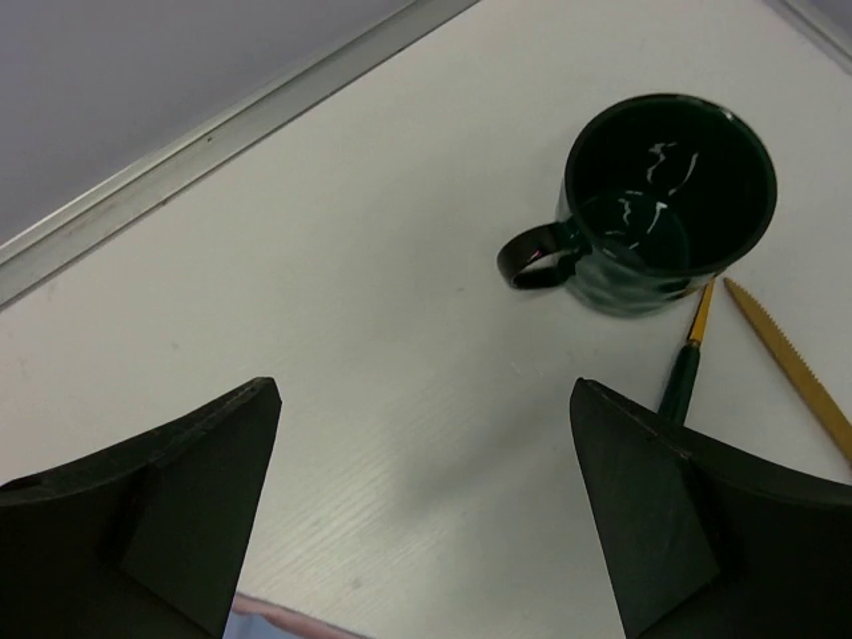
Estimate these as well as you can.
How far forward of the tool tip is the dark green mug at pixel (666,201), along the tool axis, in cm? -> 15.3 centimeters
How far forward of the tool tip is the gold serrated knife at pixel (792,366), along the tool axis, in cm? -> 8.0 centimeters
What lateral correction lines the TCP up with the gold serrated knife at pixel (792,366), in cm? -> Right 19.7 centimeters
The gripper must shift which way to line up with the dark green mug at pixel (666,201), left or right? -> Right
